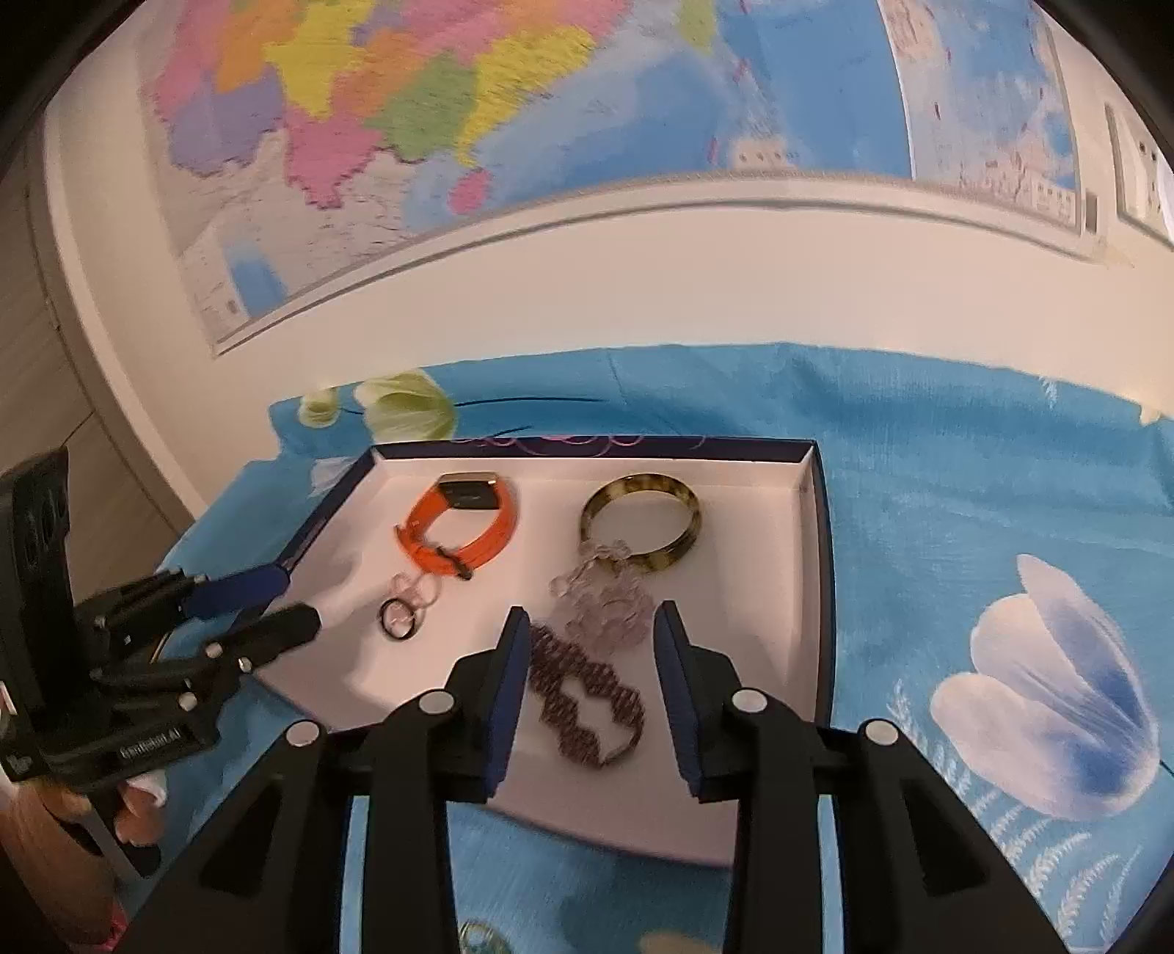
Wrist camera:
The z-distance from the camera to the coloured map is 9.9 in.
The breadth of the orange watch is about 2.6 in.
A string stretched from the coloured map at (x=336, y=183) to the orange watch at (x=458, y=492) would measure 11.2 in.
